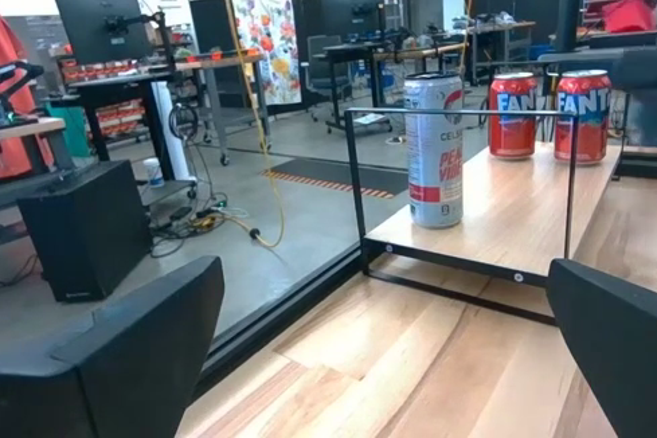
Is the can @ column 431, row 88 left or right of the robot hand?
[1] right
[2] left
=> [1]
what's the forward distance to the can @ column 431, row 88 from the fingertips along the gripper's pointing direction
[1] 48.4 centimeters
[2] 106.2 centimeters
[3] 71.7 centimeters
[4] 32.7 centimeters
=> [4]
